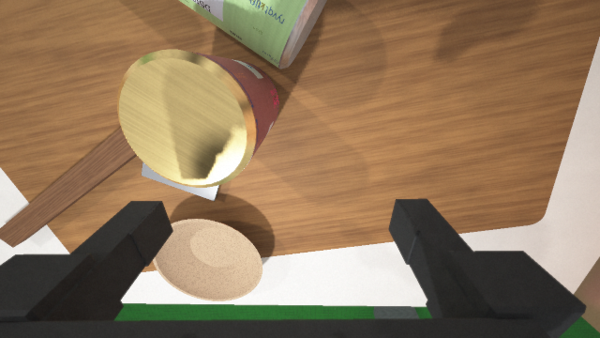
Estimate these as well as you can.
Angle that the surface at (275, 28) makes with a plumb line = 61°
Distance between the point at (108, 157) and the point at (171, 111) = 7 inches
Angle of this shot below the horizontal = 66°
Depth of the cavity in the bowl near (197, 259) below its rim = 1 inch
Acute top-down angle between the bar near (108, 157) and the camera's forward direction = 53°
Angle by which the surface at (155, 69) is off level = 0°
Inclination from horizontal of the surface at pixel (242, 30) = 54°
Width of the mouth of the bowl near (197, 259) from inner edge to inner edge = 5 inches
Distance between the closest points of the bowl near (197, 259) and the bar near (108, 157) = 3 inches
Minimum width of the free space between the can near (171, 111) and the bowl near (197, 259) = 3 inches
